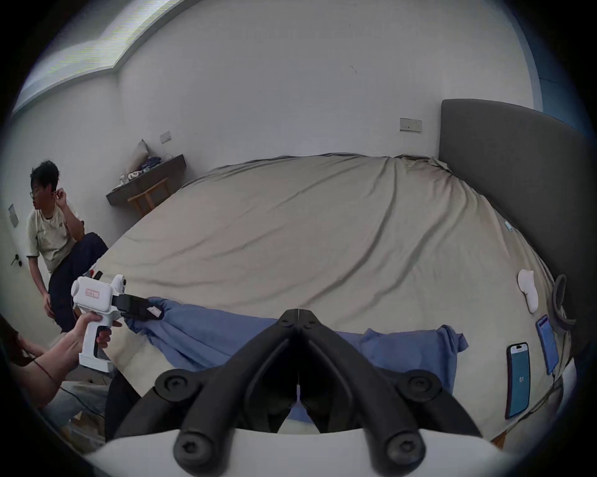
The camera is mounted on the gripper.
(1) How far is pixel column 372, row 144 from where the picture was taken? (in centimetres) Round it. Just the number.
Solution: 111
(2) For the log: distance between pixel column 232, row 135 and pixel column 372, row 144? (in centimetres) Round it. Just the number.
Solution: 112
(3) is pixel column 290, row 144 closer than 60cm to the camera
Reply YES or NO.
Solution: NO.
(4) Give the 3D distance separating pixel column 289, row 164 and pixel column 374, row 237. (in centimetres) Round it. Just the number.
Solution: 89
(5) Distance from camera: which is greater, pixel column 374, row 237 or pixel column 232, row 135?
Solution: pixel column 232, row 135
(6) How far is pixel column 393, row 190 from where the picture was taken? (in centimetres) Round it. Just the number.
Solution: 64
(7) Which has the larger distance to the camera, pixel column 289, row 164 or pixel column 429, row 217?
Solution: pixel column 289, row 164
